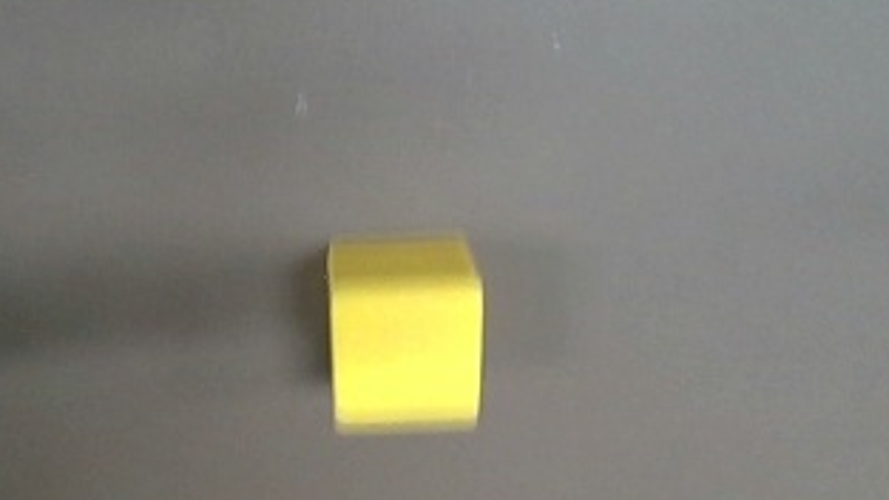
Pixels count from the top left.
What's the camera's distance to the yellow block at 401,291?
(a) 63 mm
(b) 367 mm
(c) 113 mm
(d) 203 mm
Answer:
(b) 367 mm
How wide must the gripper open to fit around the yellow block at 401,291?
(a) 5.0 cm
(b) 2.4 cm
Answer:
(a) 5.0 cm
